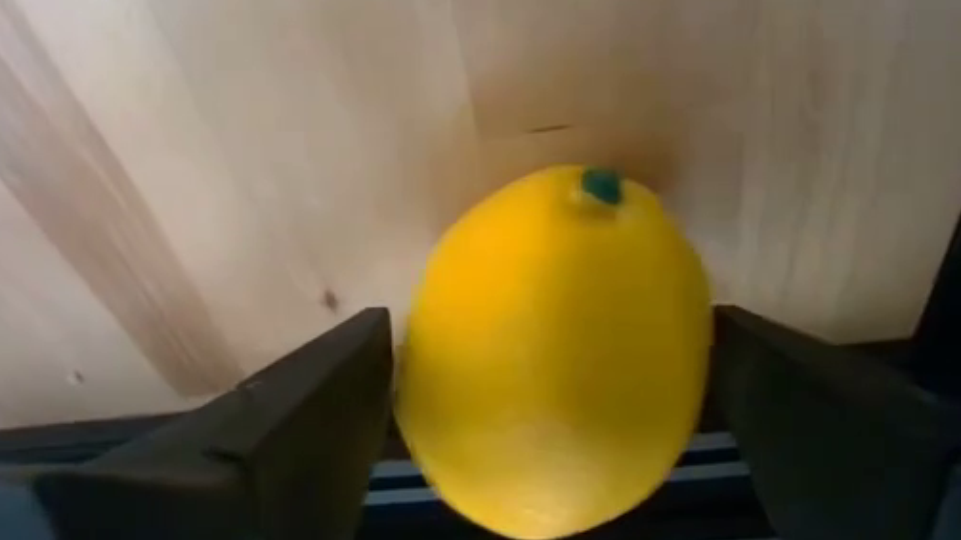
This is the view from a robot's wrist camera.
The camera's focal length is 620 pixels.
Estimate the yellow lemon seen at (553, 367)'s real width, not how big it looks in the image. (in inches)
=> 2 in
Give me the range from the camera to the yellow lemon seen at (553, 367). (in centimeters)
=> 9 cm
